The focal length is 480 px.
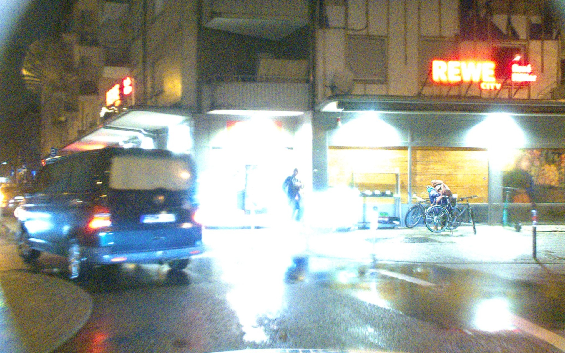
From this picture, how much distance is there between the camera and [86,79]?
32.1 m

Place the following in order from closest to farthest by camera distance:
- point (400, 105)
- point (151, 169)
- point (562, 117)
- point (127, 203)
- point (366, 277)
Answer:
point (127, 203) → point (151, 169) → point (400, 105) → point (366, 277) → point (562, 117)

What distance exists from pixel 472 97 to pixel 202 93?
824 cm

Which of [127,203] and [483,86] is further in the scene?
[483,86]

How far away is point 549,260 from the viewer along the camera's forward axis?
909 cm

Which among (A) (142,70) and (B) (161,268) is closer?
(B) (161,268)

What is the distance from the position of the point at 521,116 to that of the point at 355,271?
740 cm

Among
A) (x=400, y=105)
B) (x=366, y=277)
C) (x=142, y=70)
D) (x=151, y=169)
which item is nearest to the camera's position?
(x=151, y=169)

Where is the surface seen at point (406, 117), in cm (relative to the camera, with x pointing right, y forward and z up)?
(377, 1502, 170)

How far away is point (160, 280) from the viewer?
22.4 ft

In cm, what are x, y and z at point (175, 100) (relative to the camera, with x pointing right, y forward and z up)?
(-370, 1574, 232)

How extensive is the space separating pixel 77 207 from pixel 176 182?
62.2 inches

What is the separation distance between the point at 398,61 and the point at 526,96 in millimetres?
3903

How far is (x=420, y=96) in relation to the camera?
1310cm

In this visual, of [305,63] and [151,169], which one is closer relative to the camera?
[151,169]

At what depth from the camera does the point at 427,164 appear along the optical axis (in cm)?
1514

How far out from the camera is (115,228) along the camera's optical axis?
6.53 metres

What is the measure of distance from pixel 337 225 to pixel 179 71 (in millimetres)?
6992

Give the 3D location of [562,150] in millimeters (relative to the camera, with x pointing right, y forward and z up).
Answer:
(9096, 15681, 735)

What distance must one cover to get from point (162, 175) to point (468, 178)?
11.2m

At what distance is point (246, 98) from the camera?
1476 cm

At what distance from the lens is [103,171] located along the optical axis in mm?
6637

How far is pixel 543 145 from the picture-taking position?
1557 cm
